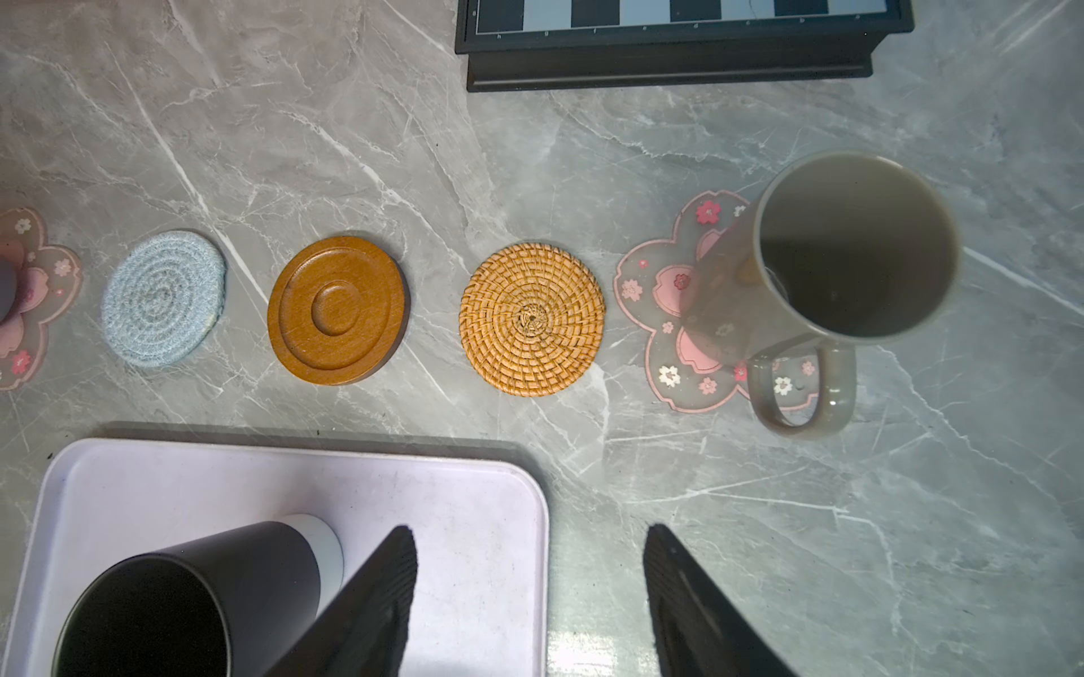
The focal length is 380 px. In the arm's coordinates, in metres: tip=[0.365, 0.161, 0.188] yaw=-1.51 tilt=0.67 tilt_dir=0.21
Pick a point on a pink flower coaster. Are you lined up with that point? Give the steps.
Pink flower coaster: at (694, 384)
Spot straight below the gripper: (556, 456)
Error right in the image ≈ 0.097 m
Error up in the image ≈ 0.045 m
Image right, in the arm's axes = (cos(yaw), sin(yaw)) = (cos(-1.51), sin(-1.51)) = (0.061, -0.998)
Image up, in the arm's axes = (-sin(yaw), cos(yaw)) = (0.998, 0.061)
Move = error right × image right + error up × image up = 0.097 × (0.061, -0.998) + 0.045 × (0.998, 0.061) = (0.051, -0.094) m
Goal = tip + move = (0.365, 0.161) + (0.051, -0.094) = (0.416, 0.067) m
Length of the move = √(0.051² + (-0.094)²) = 0.107 m
Lined up (within 0.02 m)? 0.107 ≥ 0.02, so no
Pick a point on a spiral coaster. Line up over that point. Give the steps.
Spiral coaster: at (532, 308)
Spot straight below the gripper: (556, 456)
Error right in the image ≈ -0.015 m
Error up in the image ≈ 0.098 m
Image right, in the arm's axes = (cos(yaw), sin(yaw)) = (cos(-1.51), sin(-1.51)) = (0.061, -0.998)
Image up, in the arm's axes = (-sin(yaw), cos(yaw)) = (0.998, 0.061)
Move = error right × image right + error up × image up = -0.015 × (0.061, -0.998) + 0.098 × (0.998, 0.061) = (0.097, 0.021) m
Goal = tip + move = (0.365, 0.161) + (0.097, 0.021) = (0.462, 0.182) m
Length of the move = √(0.097² + 0.021²) = 0.099 m
Lined up before the move (within 0.02 m)? 0.099 ≥ 0.02, so no
